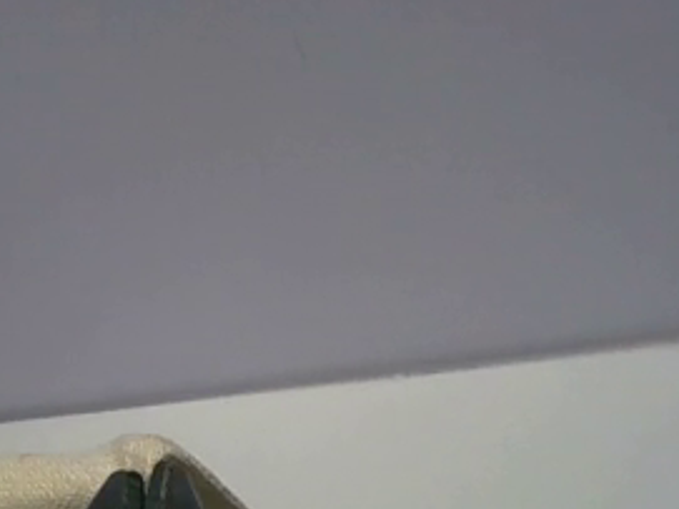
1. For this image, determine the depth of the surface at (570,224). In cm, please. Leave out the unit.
78.1
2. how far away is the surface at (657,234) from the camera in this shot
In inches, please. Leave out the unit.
30.6
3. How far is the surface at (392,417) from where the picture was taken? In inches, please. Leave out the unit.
34.5
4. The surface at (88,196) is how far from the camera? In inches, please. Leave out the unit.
32.4
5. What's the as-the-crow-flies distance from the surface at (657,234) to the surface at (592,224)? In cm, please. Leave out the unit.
4.7
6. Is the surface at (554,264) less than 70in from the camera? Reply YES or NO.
YES
